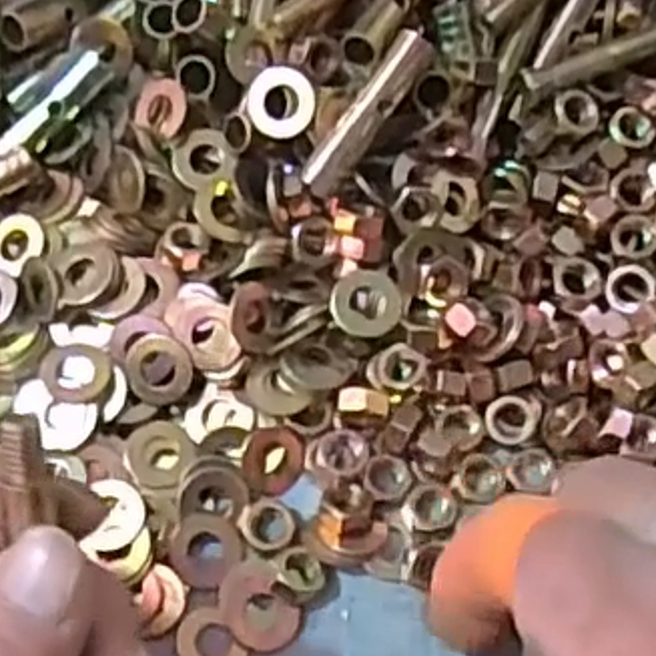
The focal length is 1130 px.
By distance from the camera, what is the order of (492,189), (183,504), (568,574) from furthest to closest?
1. (492,189)
2. (183,504)
3. (568,574)

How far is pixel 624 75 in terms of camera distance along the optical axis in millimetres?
289

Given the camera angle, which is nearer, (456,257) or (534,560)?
(534,560)

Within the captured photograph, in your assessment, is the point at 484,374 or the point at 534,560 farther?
the point at 484,374

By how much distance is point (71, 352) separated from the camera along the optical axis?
268 millimetres

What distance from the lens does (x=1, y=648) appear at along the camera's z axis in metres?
0.175

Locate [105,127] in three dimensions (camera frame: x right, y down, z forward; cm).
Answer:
(-5.8, -5.2, 29.1)

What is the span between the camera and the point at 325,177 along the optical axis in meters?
0.267

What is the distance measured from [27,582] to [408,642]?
10.2cm

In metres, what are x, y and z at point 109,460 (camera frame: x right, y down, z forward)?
(-0.052, 0.031, 0.263)

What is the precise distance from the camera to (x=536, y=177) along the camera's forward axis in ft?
0.940

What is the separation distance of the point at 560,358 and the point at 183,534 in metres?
0.097

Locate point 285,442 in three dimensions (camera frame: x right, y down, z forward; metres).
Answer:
(-0.010, 0.027, 0.268)

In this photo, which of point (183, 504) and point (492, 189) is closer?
point (183, 504)

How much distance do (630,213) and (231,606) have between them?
5.33 inches

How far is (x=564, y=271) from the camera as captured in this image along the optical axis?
0.916 feet

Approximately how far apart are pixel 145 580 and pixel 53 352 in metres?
0.059

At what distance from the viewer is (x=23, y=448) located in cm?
18.6

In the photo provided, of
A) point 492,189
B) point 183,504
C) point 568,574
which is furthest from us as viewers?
point 492,189

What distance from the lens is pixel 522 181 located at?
0.936 feet

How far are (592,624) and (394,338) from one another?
0.098 metres

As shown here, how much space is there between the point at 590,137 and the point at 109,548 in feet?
0.508

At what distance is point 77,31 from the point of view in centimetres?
29.4
